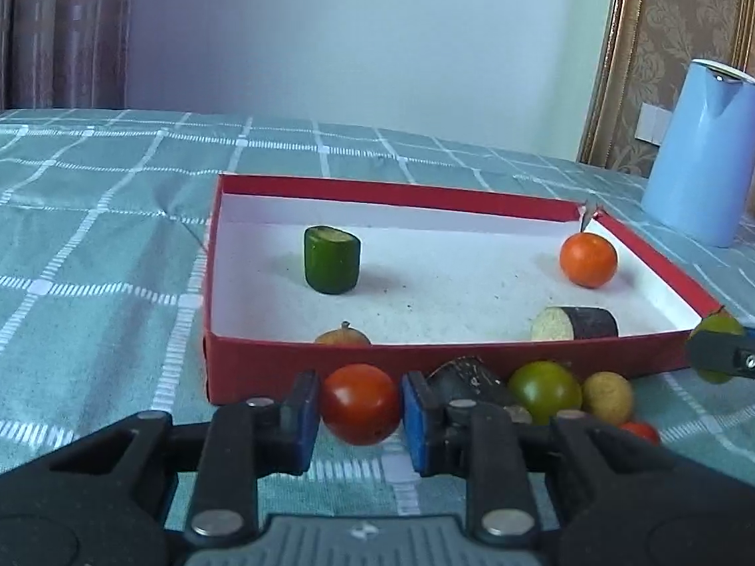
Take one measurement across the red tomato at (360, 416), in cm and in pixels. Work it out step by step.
True size: about 2.3 cm
Edges: (360, 363), (360, 445)
Apparent size = 445 - 363 = 82 px
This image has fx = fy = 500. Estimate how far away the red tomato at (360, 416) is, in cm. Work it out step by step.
Depth = focal length * true size / apparent size = 500 * 2.3 / 82 = 14.0 cm
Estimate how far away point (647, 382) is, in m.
0.242
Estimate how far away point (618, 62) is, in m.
0.961
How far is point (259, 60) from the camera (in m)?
1.168
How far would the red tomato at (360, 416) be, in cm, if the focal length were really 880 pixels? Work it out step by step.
Depth = focal length * true size / apparent size = 880 * 2.3 / 82 = 24.7 cm
